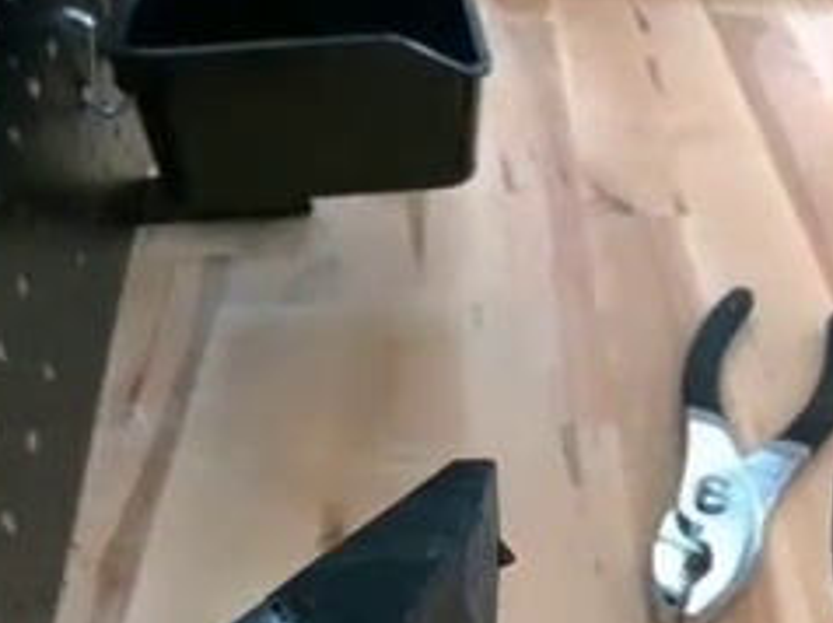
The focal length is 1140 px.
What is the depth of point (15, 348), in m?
0.252
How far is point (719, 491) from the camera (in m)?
0.315
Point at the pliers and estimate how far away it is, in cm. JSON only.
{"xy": [712, 540], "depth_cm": 30.3}
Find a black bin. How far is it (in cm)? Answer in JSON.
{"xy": [299, 54], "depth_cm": 31.8}
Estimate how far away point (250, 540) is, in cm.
30.6
